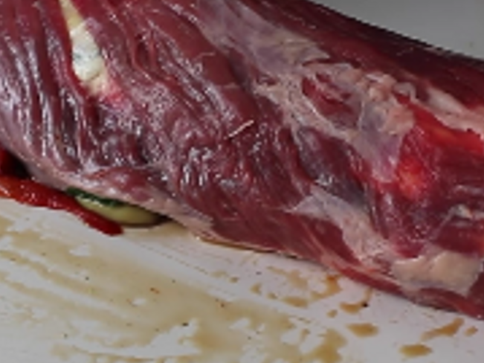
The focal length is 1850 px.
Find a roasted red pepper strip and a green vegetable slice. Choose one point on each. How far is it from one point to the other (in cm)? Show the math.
Roasted red pepper strip: at (4, 172), depth ≈ 71.6 cm
Green vegetable slice: at (115, 209), depth ≈ 69.8 cm
Offset across the image ≈ 4.6 cm
Depth offset = 71.6 - 69.8 = 1.8 cm
Straight-line distance = sqrt(offset across the image^2 + depth offset^2) = sqrt(4.6^2 + 1.8^2) = 4.9 cm
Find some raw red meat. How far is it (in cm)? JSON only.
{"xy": [302, 135], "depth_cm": 65.9}
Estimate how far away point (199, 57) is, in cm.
67.1
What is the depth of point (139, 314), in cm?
65.7
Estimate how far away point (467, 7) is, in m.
0.835
